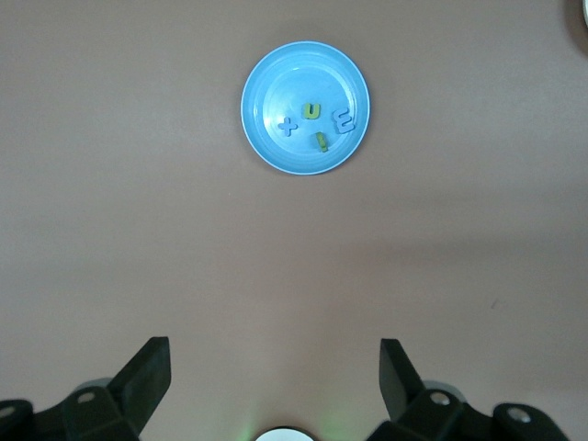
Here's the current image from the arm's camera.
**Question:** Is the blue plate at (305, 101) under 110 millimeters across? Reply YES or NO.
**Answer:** NO

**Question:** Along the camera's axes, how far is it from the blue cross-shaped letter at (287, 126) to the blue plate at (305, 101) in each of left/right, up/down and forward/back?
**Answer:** 29 millimeters right, 38 millimeters up, 6 millimeters back

